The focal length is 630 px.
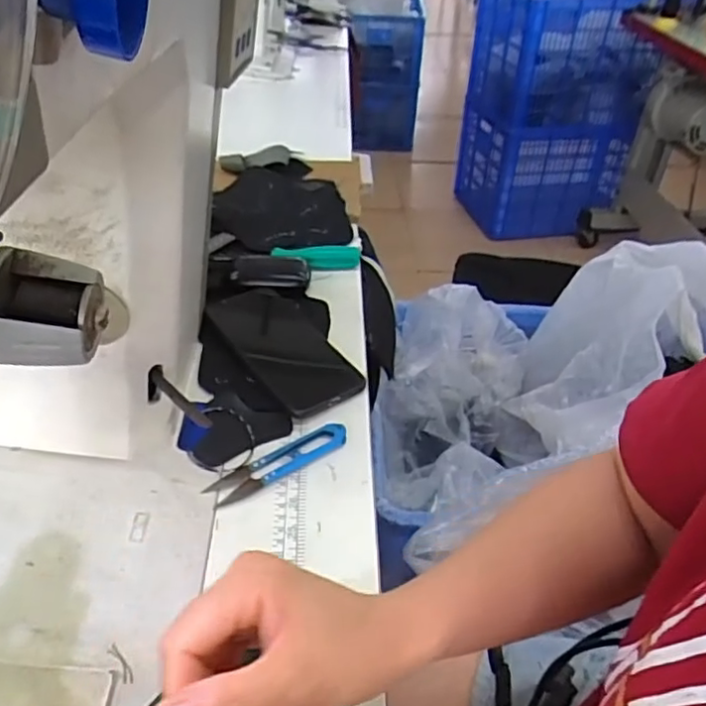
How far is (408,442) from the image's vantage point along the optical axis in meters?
0.84

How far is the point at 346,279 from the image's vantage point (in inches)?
27.81

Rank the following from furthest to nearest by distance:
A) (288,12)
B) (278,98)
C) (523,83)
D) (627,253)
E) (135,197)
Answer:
(523,83), (288,12), (278,98), (627,253), (135,197)

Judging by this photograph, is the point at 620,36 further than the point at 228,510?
Yes

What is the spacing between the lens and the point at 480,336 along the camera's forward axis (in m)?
0.92

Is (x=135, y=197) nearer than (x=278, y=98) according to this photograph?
Yes

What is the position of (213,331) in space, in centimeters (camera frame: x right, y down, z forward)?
(-13.3, -2.0, 60.0)

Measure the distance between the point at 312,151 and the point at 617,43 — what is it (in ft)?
4.53

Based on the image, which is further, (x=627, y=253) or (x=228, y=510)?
(x=627, y=253)

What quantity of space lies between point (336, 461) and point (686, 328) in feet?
1.81

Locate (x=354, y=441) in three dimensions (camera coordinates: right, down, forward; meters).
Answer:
(0.001, 0.072, 0.506)

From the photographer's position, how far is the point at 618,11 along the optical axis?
222.2 cm

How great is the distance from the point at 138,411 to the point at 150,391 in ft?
0.06

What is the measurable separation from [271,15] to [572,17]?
1.10m

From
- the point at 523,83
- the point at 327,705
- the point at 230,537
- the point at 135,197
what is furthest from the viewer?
the point at 523,83

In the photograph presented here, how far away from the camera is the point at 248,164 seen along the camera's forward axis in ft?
2.96

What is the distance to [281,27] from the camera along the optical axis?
2093 mm

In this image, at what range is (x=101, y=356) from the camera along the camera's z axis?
403 mm

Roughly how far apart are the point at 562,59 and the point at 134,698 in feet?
8.30

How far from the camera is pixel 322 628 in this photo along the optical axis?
0.859 ft

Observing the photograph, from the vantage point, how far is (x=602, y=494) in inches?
15.79

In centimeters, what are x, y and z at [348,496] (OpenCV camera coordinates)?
(-0.3, 10.7, 47.1)

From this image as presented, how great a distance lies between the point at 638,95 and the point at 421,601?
265.3 centimetres
